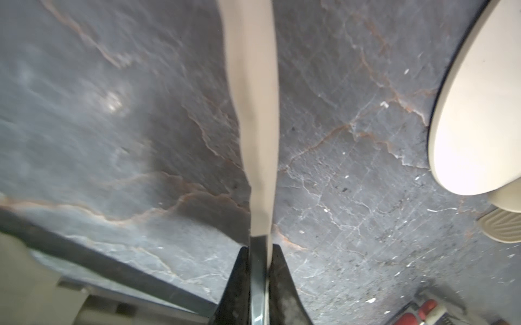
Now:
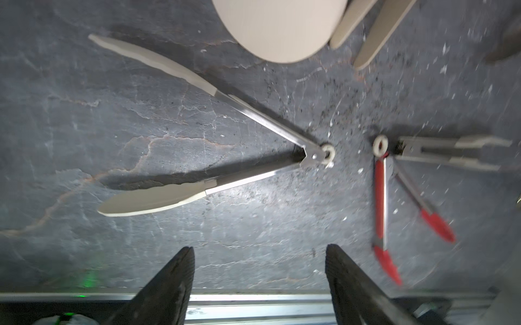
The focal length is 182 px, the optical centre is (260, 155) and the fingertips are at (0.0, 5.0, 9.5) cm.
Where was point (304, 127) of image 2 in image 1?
[387, 258]
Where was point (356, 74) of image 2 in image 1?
[470, 229]
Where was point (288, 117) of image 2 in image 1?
[384, 242]
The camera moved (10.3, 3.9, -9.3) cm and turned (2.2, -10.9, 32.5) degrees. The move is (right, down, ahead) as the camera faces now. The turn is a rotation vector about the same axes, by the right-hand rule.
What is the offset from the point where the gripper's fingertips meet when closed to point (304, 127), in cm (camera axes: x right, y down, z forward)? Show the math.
Same point in image 1: (387, 258)
Lens distortion: small
Without the rotation = (387, 258) rotated by (-2.2, 10.9, -32.5) degrees = (498, 174)
Parallax in x = 498 - 304 = 194 px
Pixels from centre = 498 - 260 = 238 px
Depth = (focal length * move right - pixels from centre * move ahead) / parallax = (182 * 10.3 - 238 * (-9.3)) / 194 = (1874.6 - (-2213.4)) / 194 = 4088 / 194 = 21.1 cm
Right of the camera ~ 5.1 cm
Down from the camera ~ -3.0 cm
From the fingertips = (right, down, depth) - fingertips = (5.1, -3.0, 21.1) - (0.0, 5.0, 9.5) = (5.1, -8.0, 11.6) cm
Would the fingertips close on that exact spot? no
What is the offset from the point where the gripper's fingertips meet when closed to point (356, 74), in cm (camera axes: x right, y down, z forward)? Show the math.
Same point in image 1: (470, 229)
Lens distortion: small
Without the rotation = (470, 229) rotated by (-2.2, 10.9, -32.5) degrees = (589, 84)
Parallax in x = 589 - 356 = 233 px
Pixels from centre = 589 - 260 = 329 px
Depth = (focal length * move right - pixels from centre * move ahead) / parallax = (182 * 10.3 - 329 * (-9.3)) / 233 = (1874.6 - (-3059.7)) / 233 = 4934.3 / 233 = 21.2 cm
Right of the camera ~ 11.2 cm
Down from the camera ~ -8.9 cm
From the fingertips = (right, down, depth) - fingertips = (11.2, -8.9, 21.2) - (0.0, 5.0, 9.5) = (11.2, -13.9, 11.7) cm
Would the fingertips close on that exact spot? no
